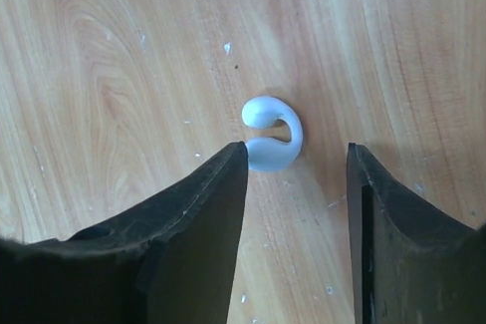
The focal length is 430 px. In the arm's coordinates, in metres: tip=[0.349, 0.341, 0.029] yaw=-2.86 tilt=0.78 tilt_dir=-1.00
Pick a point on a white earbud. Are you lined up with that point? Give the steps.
White earbud: at (273, 153)
Going straight down, the gripper lands at: (301, 146)
Error right in the image: about -0.010 m
Error up in the image: about -0.002 m
Image right, in the arm's axes = (cos(yaw), sin(yaw)) = (cos(-2.86), sin(-2.86)) = (-0.961, -0.278)
Image up, in the arm's axes = (-sin(yaw), cos(yaw)) = (0.278, -0.961)
Move = error right * image right + error up * image up = -0.010 * (-0.961, -0.278) + (-0.002) * (0.278, -0.961) = (0.009, 0.005) m
Goal = tip + move = (0.349, 0.341) + (0.009, 0.005) = (0.358, 0.346) m
Length of the move = sqrt(0.009^2 + 0.005^2) = 0.010 m
Lined up (within 0.02 m)? 0.010 < 0.02, so yes
